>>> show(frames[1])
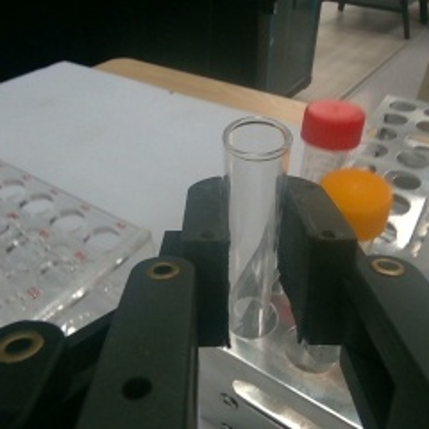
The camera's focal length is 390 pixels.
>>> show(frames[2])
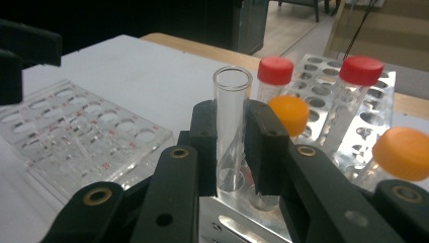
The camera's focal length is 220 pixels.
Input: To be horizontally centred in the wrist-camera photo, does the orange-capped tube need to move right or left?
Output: left
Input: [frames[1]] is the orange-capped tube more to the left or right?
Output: right
